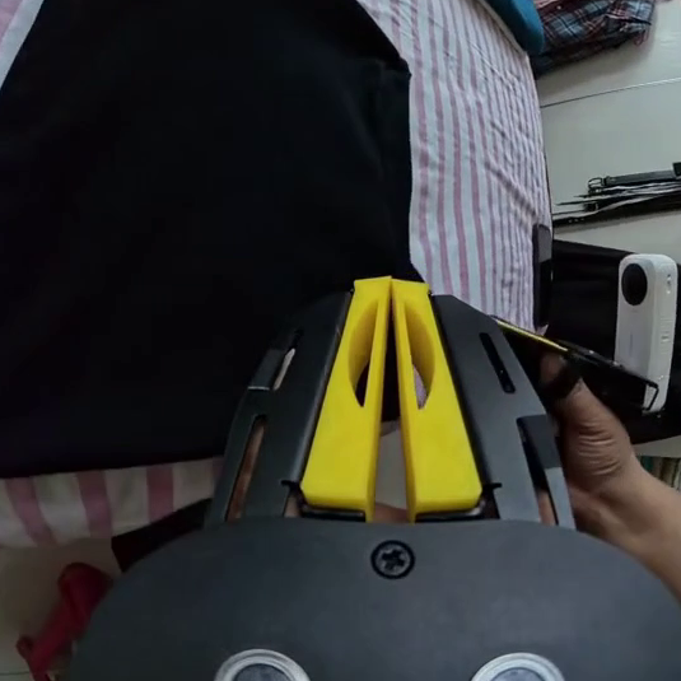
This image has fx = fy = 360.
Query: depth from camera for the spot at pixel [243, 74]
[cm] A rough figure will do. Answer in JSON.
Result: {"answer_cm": 17}
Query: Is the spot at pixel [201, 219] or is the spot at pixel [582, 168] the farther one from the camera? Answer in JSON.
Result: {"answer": "spot at pixel [582, 168]"}
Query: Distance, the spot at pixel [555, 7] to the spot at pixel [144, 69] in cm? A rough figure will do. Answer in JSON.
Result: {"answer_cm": 165}
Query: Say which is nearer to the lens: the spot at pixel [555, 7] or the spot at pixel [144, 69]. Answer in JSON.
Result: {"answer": "spot at pixel [144, 69]"}
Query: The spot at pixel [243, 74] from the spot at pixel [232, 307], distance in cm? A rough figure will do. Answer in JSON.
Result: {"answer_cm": 14}
